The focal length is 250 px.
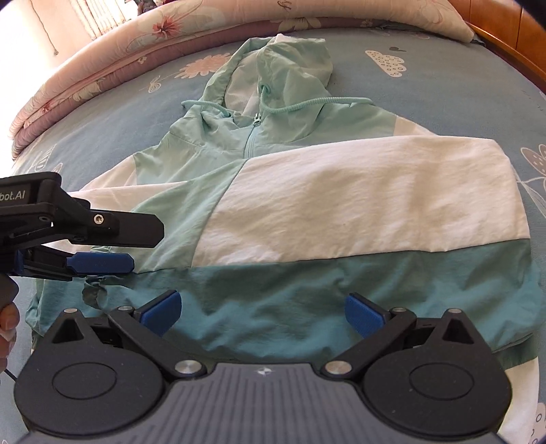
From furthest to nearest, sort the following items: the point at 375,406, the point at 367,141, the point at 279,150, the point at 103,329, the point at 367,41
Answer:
1. the point at 367,41
2. the point at 279,150
3. the point at 367,141
4. the point at 103,329
5. the point at 375,406

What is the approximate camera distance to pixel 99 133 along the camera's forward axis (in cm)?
42.9

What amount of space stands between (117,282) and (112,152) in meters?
0.285

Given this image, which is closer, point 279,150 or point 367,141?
point 367,141

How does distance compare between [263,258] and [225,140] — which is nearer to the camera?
[263,258]

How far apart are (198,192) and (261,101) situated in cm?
14.4

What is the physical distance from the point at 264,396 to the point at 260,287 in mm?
126

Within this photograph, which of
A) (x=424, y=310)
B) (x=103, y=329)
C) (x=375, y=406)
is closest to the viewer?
(x=375, y=406)

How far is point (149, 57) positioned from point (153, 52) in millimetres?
23

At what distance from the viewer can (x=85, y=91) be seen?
2.049ft

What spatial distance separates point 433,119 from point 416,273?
250 millimetres

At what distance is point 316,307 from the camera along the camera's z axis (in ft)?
0.514

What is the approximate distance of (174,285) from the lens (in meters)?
0.183

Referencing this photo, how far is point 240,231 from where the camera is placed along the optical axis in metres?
0.182

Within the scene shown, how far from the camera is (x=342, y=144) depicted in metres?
0.195

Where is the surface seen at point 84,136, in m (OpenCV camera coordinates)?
(-0.418, -0.232, 0.451)

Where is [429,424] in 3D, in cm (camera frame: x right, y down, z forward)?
(3.3, 3.8, 3.2)

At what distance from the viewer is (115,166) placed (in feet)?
1.004

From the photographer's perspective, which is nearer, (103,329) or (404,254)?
(103,329)

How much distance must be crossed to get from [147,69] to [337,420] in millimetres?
882

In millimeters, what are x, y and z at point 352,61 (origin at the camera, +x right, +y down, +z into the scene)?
(168, -332, 380)

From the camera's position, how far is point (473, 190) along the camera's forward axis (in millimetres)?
165

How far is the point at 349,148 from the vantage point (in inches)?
7.56
